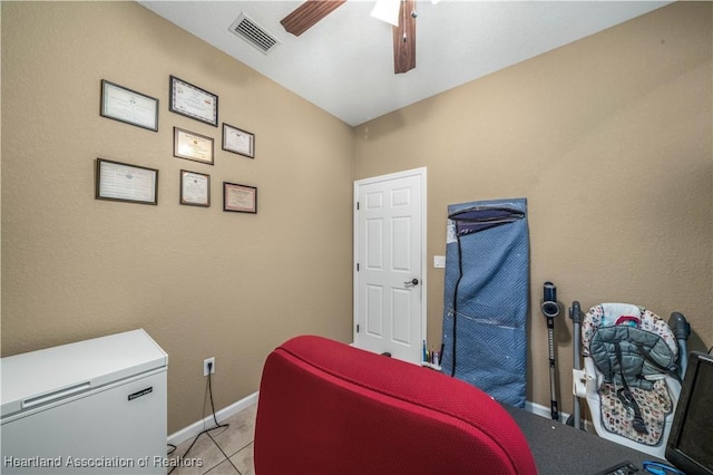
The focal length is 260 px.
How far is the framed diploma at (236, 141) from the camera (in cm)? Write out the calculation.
Endpoints: (221, 135), (255, 146)
Real size ≈ 28.4 cm
Apparent size = √((255 - 221)² + (146 - 135)²) = 36 px
Depth = focal length × real size / apparent size = 260 × 28.4 / 36 = 205.1 cm
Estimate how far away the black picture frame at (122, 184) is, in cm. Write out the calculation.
Endpoints: (95, 178), (158, 185)
Real size ≈ 38.1 cm
Apparent size = √((158 - 95)² + (185 - 178)²) = 63 px
Depth = focal length × real size / apparent size = 260 × 38.1 / 63 = 157.2 cm
